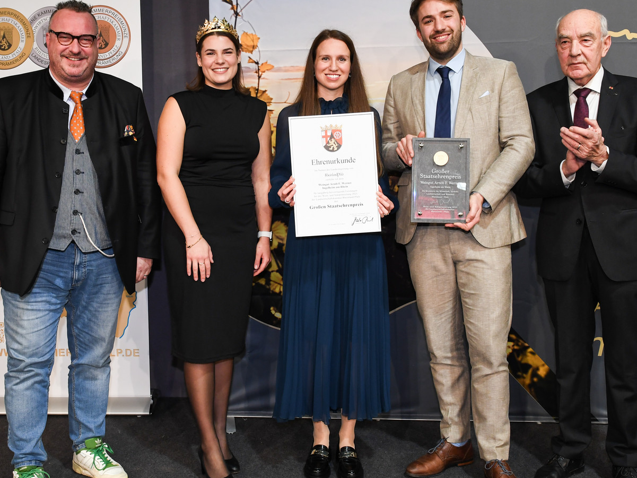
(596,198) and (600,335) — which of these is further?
(600,335)

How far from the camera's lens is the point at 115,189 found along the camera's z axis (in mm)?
2292

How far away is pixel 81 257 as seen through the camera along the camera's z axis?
2.31m

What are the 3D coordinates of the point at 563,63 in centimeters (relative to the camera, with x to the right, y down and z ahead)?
(105, -76, 247)

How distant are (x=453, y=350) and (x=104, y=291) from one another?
61.1 inches

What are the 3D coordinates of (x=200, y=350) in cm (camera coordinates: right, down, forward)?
(-50, 47, 238)

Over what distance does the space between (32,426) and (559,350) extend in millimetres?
2286

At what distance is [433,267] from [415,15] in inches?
43.1

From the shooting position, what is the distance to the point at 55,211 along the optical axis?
7.22 ft

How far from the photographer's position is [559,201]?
252cm

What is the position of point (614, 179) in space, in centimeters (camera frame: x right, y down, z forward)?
(119, -25, 236)

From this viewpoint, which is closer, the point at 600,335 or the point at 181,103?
the point at 181,103

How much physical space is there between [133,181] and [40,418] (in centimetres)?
107

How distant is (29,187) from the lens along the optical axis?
2.19 m

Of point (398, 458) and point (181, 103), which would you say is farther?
point (398, 458)

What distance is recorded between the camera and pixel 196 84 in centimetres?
237

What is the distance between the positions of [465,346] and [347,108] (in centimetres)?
140

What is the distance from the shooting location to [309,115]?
2334mm

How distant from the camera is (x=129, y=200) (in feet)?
7.69

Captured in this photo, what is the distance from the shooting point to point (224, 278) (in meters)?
2.38

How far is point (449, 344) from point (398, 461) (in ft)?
2.06
